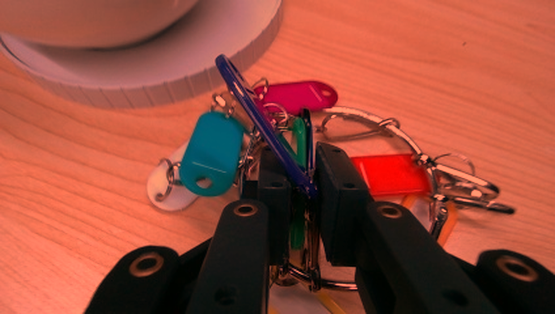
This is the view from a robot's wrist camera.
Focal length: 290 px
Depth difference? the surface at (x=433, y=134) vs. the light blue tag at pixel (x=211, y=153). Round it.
2 inches
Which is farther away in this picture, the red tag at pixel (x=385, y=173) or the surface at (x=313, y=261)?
the red tag at pixel (x=385, y=173)
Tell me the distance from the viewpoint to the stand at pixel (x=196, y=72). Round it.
5 inches
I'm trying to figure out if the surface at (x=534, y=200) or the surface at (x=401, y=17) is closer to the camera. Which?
the surface at (x=534, y=200)
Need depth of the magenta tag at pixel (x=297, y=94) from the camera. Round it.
5 inches
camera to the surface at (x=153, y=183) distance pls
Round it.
5 inches
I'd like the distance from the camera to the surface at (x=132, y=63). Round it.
6 inches
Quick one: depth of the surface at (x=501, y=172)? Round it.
5 inches
